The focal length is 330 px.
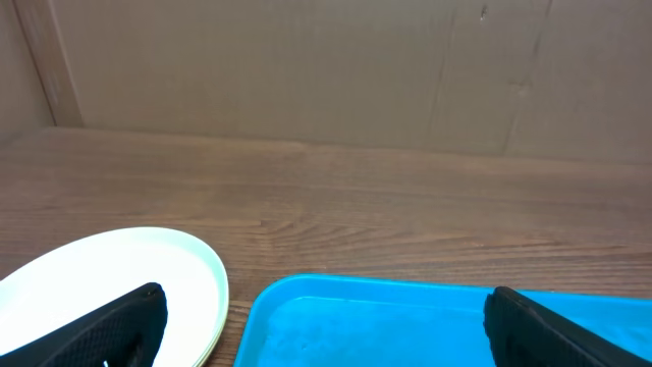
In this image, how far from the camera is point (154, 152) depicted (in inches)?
22.06

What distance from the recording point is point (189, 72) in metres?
0.587

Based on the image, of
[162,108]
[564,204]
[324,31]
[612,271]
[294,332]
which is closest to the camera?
[294,332]

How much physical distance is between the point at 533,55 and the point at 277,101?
43.9cm

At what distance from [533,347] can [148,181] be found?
1.658 ft

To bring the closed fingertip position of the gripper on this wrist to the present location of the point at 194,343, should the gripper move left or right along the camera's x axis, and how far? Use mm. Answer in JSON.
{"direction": "left", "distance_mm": 99}

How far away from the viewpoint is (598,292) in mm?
331

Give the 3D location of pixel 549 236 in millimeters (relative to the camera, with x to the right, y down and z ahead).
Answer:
(276, 64, 408)

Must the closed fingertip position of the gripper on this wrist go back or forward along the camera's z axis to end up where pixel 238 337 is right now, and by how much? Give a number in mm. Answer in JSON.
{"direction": "forward", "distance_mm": 172}

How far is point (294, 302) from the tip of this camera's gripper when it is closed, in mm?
215

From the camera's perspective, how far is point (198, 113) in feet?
2.036

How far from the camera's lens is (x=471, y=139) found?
2.012 ft

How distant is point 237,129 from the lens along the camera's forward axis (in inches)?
24.83

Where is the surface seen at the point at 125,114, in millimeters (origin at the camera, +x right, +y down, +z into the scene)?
(-388, -134, 631)

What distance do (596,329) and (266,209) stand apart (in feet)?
1.176

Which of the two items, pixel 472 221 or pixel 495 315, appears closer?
pixel 495 315

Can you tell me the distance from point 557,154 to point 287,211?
52.8 cm

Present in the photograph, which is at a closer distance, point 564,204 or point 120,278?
point 120,278

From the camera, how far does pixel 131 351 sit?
3.19 inches

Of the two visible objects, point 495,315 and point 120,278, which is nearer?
point 495,315

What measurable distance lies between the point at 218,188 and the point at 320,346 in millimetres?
283

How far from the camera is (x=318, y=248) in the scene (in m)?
0.370

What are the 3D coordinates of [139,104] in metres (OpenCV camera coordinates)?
(-0.356, -0.151, 0.619)

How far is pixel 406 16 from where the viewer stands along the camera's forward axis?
525 mm

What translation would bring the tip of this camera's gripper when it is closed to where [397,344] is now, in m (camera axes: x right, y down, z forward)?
(0.057, 0.095, 0.171)

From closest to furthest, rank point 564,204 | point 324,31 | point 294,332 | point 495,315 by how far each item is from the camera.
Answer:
point 495,315 → point 294,332 → point 564,204 → point 324,31

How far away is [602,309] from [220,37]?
2.034ft
